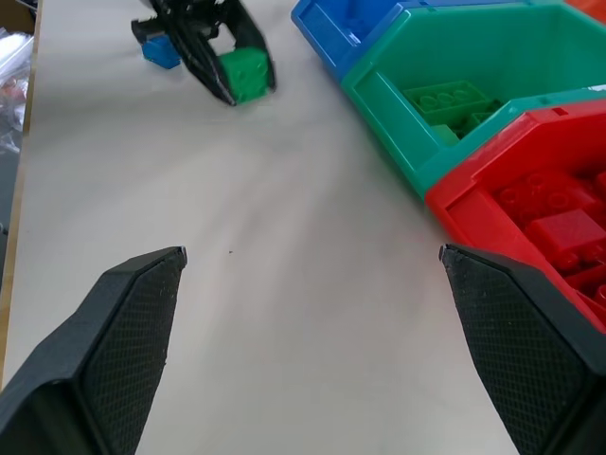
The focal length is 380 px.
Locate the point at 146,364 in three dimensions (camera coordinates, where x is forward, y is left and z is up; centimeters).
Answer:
(7.4, 3.0, -2.8)

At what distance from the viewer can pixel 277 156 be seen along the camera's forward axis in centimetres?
27.5

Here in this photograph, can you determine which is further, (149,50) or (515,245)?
(149,50)

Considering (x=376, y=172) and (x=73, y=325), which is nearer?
(x=73, y=325)

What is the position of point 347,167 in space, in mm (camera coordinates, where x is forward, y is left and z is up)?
(271, -35, 43)

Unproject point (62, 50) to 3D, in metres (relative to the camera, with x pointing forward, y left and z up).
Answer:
(0.335, 0.213, 0.159)

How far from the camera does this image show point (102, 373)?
5.9 cm

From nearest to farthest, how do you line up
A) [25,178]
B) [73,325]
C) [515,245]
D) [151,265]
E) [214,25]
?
[73,325] < [151,265] < [515,245] < [25,178] < [214,25]

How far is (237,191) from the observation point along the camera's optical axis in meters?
0.251

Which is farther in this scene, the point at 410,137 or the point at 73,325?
the point at 410,137

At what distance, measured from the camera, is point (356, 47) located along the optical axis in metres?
0.279

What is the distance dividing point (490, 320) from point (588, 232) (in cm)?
15.2

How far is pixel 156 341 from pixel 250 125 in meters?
0.239

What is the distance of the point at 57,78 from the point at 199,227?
0.204 metres

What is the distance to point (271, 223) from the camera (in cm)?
23.5

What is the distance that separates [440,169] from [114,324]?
0.648ft

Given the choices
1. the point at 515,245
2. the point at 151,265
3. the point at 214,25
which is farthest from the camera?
the point at 214,25

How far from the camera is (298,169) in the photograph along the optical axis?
268 millimetres

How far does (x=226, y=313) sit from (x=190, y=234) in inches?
2.28

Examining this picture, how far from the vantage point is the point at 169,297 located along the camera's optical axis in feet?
0.297

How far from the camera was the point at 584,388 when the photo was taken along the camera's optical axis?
57 mm

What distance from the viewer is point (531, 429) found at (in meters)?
0.067
